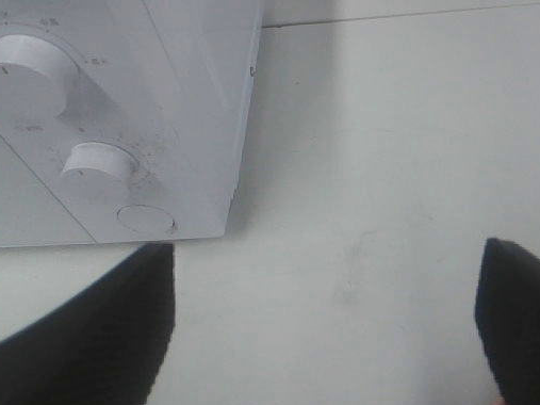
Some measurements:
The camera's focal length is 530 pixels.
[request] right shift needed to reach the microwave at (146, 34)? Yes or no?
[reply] No
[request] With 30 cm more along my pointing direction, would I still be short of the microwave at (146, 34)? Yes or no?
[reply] No
